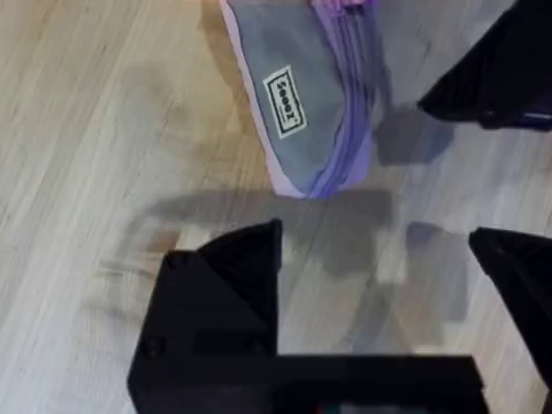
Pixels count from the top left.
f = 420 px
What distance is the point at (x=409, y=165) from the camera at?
0.308 m.
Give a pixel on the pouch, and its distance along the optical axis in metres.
(x=309, y=98), 0.243 m
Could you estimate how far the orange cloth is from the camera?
Can't see any orange cloth.
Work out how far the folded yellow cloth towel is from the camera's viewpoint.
No folded yellow cloth towel in view.
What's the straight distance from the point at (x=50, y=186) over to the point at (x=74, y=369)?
0.129 m.
